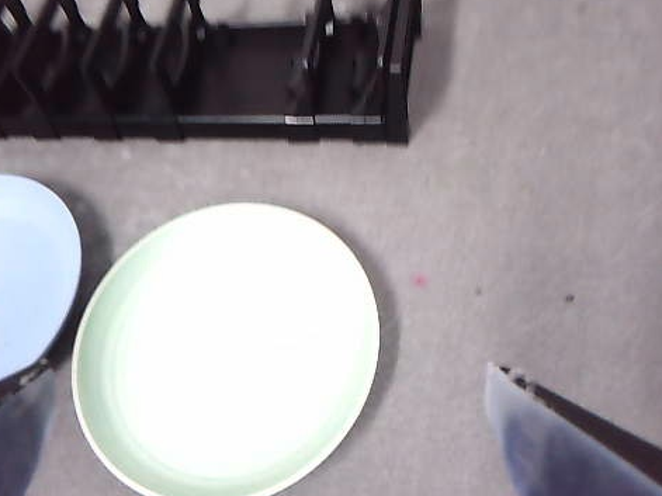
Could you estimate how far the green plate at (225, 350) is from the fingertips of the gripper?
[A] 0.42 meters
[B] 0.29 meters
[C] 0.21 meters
B
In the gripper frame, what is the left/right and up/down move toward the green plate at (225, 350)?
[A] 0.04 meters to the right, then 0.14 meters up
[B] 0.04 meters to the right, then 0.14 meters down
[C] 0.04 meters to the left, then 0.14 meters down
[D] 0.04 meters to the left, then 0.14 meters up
C
